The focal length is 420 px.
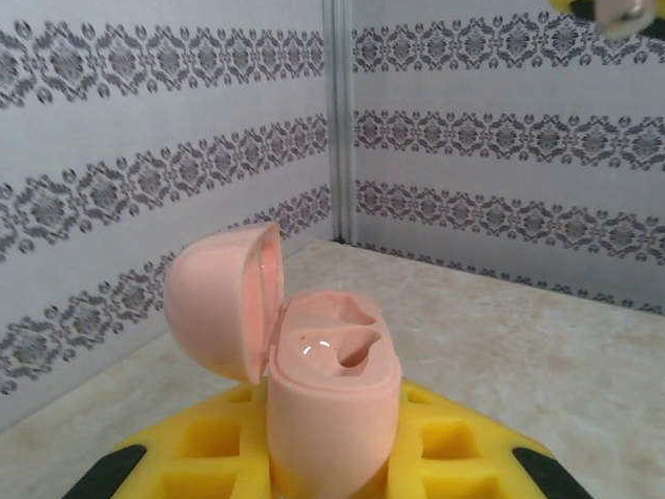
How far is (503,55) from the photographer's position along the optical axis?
604mm

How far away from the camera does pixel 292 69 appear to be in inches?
26.42

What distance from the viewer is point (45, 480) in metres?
0.356

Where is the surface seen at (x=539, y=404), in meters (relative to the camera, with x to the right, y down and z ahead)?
(0.208, 0.157, 0.415)

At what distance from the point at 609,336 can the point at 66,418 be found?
2.064ft

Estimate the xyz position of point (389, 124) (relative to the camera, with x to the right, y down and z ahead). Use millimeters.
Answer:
(102, -224, 745)

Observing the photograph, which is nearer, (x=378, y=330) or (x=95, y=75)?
(x=378, y=330)

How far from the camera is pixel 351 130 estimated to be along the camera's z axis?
0.785 metres

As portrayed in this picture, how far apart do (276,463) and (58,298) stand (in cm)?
47.0

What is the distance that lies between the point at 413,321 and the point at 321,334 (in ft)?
1.643

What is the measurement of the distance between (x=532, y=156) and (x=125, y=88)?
1.855 feet

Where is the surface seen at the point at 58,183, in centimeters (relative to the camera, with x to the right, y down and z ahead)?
(-28.0, -6.8, 41.3)

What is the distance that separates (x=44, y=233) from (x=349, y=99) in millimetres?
542

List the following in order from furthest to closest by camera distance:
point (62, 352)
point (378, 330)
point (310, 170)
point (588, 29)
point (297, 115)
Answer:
point (310, 170) > point (297, 115) > point (588, 29) > point (62, 352) > point (378, 330)

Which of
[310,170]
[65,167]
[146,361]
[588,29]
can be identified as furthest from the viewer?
[310,170]

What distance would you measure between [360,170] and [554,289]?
40.3 centimetres

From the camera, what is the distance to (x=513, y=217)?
2.243ft

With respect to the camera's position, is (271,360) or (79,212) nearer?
(271,360)

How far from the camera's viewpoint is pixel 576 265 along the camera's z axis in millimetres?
655

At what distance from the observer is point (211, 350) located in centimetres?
6.1

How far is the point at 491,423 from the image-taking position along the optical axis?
68mm

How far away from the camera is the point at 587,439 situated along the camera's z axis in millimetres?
375

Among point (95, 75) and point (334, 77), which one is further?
point (334, 77)
